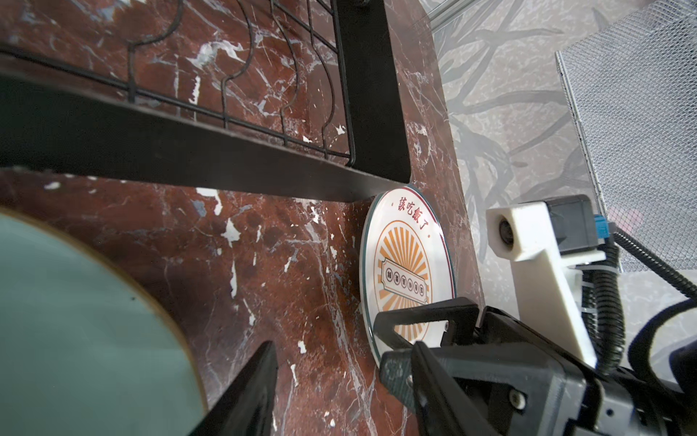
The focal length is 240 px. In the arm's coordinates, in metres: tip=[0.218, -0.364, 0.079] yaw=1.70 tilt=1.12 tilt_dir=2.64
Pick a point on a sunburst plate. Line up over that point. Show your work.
Sunburst plate: at (407, 265)
Spot straight below the gripper: (253, 342)
Gap right in the image ~ 0.175 m
Gap up in the image ~ 0.060 m
Image right, in the arm's axes = (cos(yaw), sin(yaw)) = (cos(1.70), sin(1.70)) = (-0.129, 0.992)
Image up, in the arm's axes = (-sin(yaw), cos(yaw)) = (-0.992, -0.129)
Move = gap right * image right + gap up * image up = 0.175 * (-0.129, 0.992) + 0.060 * (-0.992, -0.129) = (-0.082, 0.166) m
Target = tip + move = (0.218, -0.364) + (-0.082, 0.166) = (0.136, -0.198) m
Distance to move = sqrt((-0.082)**2 + 0.166**2) = 0.185 m
Lined up already (within 0.02 m)? 0.185 >= 0.02, so no
